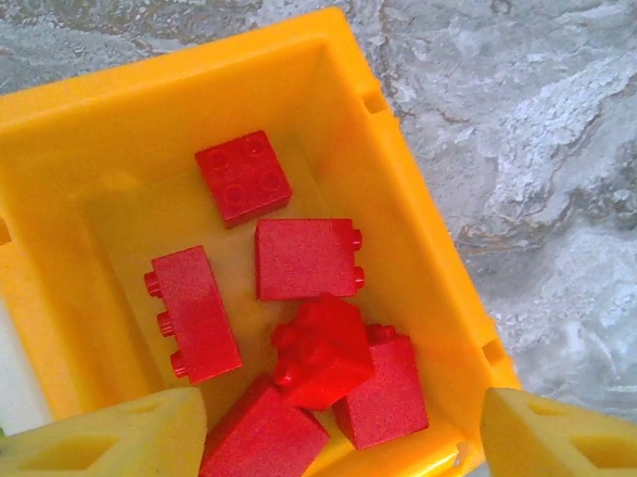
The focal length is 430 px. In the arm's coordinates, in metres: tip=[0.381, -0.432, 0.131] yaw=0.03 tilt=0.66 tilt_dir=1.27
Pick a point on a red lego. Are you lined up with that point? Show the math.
Red lego: pixel (181, 279)
Where the gripper would land if it went straight down: (301, 378)
Gap right in the image ≈ -0.044 m
Gap up in the image ≈ 0.035 m
Image right, in the arm's axes = (cos(yaw), sin(yaw)) = (cos(0.03), sin(0.03)) = (1.000, 0.030)
Image up, in the arm's axes = (-sin(yaw), cos(yaw)) = (-0.030, 1.000)
Move = gap right × image right + gap up × image up = -0.044 × (1.000, 0.030) + 0.035 × (-0.030, 1.000) = (-0.045, 0.034) m
Target = tip + move = (0.381, -0.432) + (-0.045, 0.034) = (0.336, -0.398) m
Distance to move = √((-0.045)² + 0.034²) = 0.056 m
Lined up (within 0.02 m)? 0.056 ≥ 0.02, so no
